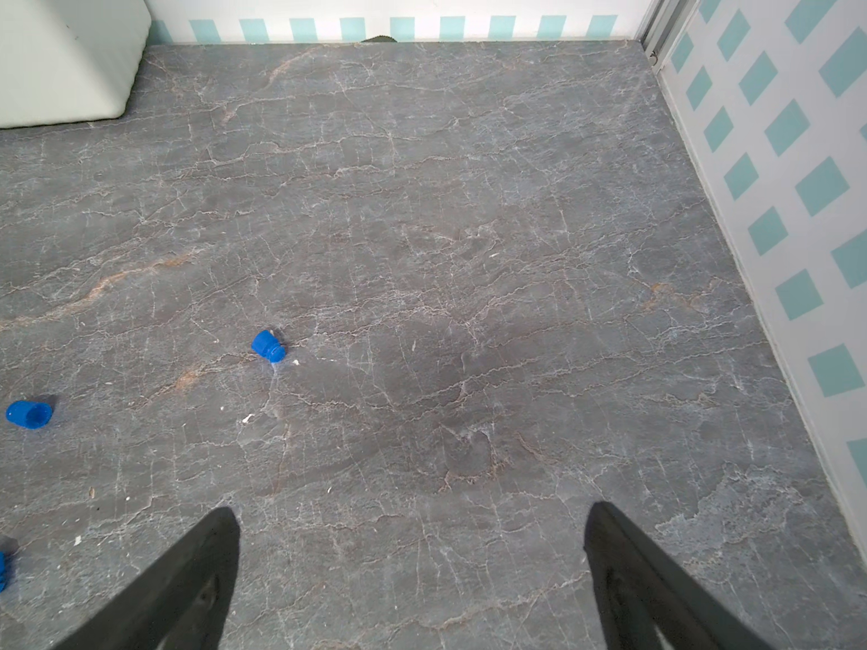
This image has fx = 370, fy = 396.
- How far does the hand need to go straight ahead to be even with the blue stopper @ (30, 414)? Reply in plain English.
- Something like 132 mm.
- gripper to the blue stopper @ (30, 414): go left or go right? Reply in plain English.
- Left, as far as I can tell.
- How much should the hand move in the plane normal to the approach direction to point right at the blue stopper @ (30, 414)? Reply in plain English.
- Move the gripper 250 mm left and 73 mm down.
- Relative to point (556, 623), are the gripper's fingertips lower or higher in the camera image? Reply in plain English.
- The gripper's fingertips are higher in the camera image.
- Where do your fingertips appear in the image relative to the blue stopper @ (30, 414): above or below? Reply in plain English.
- The fingertips appear below the blue stopper @ (30, 414) in the image.
